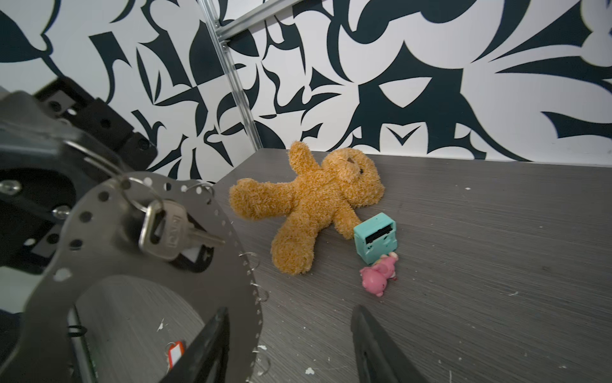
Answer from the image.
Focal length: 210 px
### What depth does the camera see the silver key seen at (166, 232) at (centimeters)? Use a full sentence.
The distance from the camera to the silver key seen at (166, 232) comes out to 9.4 centimetres.

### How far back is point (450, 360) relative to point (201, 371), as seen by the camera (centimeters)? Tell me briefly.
The extra depth of point (450, 360) over point (201, 371) is 17.9 centimetres.

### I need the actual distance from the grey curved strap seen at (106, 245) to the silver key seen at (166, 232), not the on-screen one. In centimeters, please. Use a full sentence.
The Euclidean distance from the grey curved strap seen at (106, 245) to the silver key seen at (166, 232) measures 2.1 centimetres.

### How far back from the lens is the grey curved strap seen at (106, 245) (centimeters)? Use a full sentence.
The estimated depth of the grey curved strap seen at (106, 245) from the camera is 8.6 centimetres.

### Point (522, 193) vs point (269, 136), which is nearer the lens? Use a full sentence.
Point (522, 193) and point (269, 136) differ in depth, and the closer of them is point (522, 193).

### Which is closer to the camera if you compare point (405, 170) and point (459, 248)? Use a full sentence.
Comparing point (405, 170) and point (459, 248), the smaller distance from the camera belongs to point (459, 248).

